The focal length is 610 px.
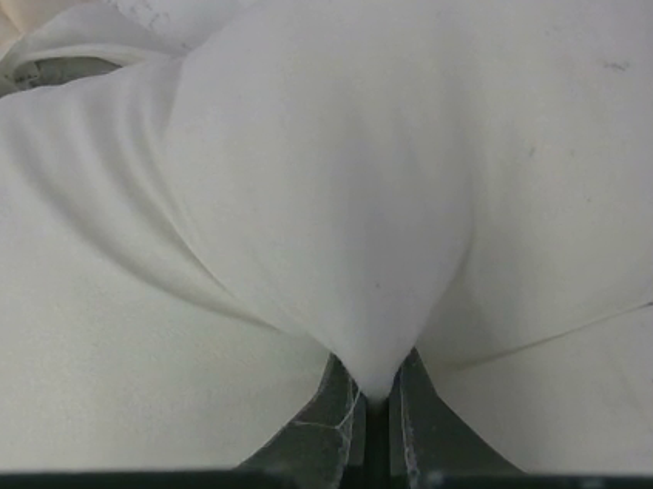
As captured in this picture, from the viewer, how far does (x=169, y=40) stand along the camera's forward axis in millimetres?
422

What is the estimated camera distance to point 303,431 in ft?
0.303

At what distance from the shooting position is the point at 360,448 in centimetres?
8.8

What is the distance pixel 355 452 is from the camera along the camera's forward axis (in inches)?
3.36

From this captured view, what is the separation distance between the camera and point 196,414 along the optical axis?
16.2cm

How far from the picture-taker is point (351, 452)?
0.084 m

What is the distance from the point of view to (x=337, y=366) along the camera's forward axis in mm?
131

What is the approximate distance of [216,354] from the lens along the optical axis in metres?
0.164
